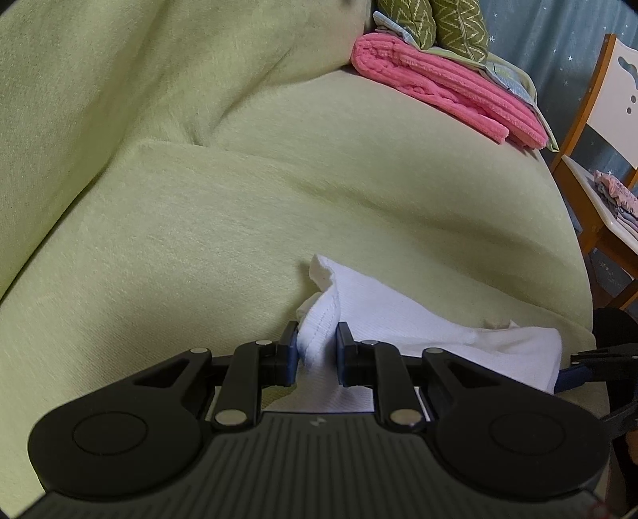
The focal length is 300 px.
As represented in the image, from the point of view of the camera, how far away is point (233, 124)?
1.047 feet

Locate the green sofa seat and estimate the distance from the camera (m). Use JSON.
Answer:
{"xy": [239, 239], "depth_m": 0.224}

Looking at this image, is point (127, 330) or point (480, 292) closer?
point (127, 330)

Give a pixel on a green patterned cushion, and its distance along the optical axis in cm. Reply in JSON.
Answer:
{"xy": [438, 24], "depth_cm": 48.4}

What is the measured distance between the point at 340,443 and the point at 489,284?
0.833ft

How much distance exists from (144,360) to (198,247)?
9.4 centimetres

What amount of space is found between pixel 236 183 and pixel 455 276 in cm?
21.6

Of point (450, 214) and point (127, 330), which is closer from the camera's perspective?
point (127, 330)

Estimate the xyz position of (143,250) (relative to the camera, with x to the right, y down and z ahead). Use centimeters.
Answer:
(-13.5, -0.7, 19.9)

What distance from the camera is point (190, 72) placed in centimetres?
24.6

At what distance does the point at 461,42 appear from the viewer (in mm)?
481

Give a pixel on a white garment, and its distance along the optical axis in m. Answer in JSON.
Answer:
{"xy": [419, 319], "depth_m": 0.180}

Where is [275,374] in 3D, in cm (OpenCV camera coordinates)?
(-1.6, 4.0, 9.8)

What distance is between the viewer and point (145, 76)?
0.633 feet

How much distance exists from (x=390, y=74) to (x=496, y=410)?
0.645 m

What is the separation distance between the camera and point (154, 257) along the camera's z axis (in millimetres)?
198

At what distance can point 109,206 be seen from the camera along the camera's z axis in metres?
0.216

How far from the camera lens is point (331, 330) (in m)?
0.145

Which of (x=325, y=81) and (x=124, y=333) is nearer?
(x=124, y=333)

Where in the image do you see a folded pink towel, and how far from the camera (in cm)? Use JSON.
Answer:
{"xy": [446, 88], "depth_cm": 50.5}

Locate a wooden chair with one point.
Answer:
[598,119]

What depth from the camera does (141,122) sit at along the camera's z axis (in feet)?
0.769
